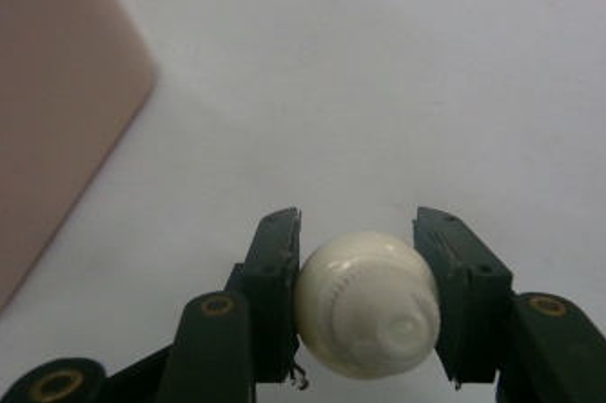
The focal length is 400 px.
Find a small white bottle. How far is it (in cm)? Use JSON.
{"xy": [365, 285], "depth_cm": 7.6}
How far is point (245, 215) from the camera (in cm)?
17.3
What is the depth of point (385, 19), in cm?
19.6
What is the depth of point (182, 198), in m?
0.174
